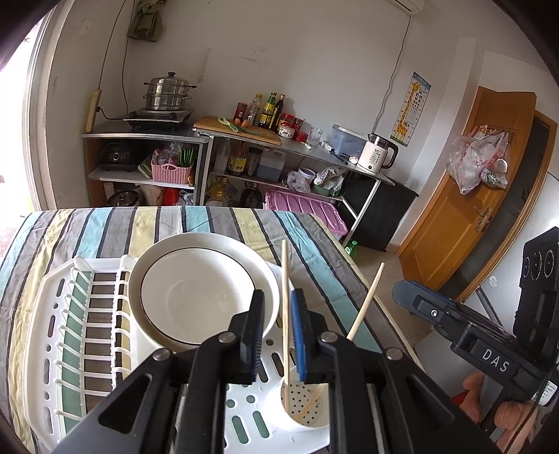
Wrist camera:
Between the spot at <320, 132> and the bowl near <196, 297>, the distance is 1353 mm.
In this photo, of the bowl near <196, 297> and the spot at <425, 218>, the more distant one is the spot at <425, 218>.
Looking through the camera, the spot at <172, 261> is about 216 mm away.
